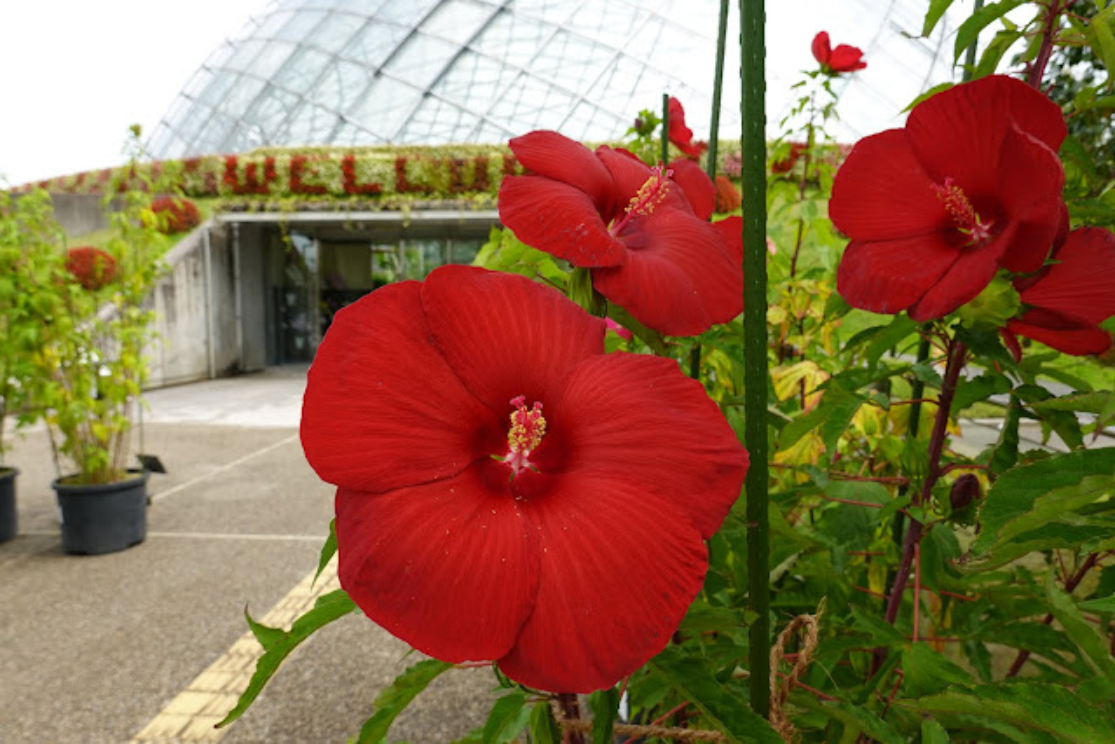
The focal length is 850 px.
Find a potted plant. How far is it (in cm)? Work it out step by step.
Position in the image: (102, 369)
Opposite edges: (88, 551), (136, 128)
Span in pixels = sqrt((136 - 88)^2 + (551 - 128)^2) = 426 px
Actual span ≈ 144.1 cm
Depth = focal length * actual span / span in pixels = 850 * 144.1 / 426 = 287.5 cm
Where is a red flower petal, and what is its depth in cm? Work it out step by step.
Position in the image: (604, 582)
Opposite edges: (560, 690), (643, 489)
Span in pixels = sqrt((643 - 560)^2 + (690 - 489)^2) = 217 px
Actual span ≈ 8.9 cm
Depth = focal length * actual span / span in pixels = 850 * 8.9 / 217 = 34.9 cm
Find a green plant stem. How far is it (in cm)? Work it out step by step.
Position in the image: (930, 472)
Opposite edges: (892, 622), (962, 343)
Span in pixels = sqrt((962 - 892)^2 + (622 - 343)^2) = 288 px
Actual span ≈ 21.2 cm
Depth = focal length * actual span / span in pixels = 850 * 21.2 / 288 = 62.6 cm
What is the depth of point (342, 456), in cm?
35.9
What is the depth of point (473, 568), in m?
0.350
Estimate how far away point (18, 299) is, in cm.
262.3
